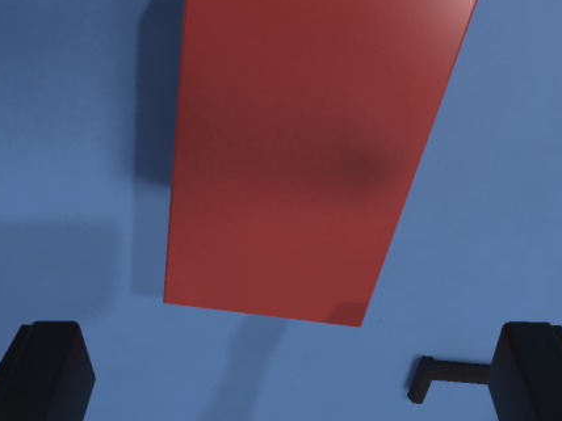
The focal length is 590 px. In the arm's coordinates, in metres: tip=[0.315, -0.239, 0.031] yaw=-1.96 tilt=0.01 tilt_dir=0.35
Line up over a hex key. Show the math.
Hex key: pixel (444, 373)
Where the gripper would land: (291, 190)
Offset right in the image ≈ 0.071 m
Offset up in the image ≈ -0.144 m
Image right, in the arm's axes = (cos(yaw), sin(yaw)) = (cos(-1.96), sin(-1.96)) = (-0.379, -0.925)
Image up, in the arm's axes = (-sin(yaw), cos(yaw)) = (0.925, -0.379)
Move = offset right * image right + offset up * image up = 0.071 * (-0.379, -0.925) + (-0.144) * (0.925, -0.379) = (-0.160, -0.011) m
Goal = tip + move = (0.315, -0.239) + (-0.160, -0.011) = (0.155, -0.250) m
Length of the move = sqrt((-0.160)^2 + (-0.011)^2) = 0.160 m
Lined up before the move (within 0.02 m)? 0.160 >= 0.02, so no
